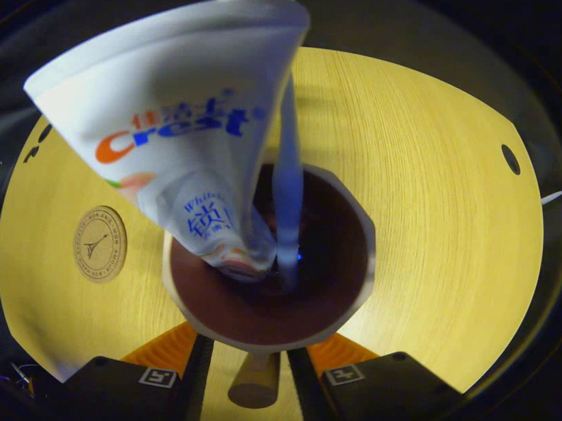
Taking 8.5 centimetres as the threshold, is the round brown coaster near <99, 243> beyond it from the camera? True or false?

True

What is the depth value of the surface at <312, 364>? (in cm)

Depth: 7.2 centimetres.

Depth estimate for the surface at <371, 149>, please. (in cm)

I'd say 18.9 centimetres.

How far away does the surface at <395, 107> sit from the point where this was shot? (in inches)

8.0 inches from the camera.

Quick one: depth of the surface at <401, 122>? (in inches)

Maybe 7.8 inches.

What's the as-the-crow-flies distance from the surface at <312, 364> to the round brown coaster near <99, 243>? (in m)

The distance is about 0.232 metres.

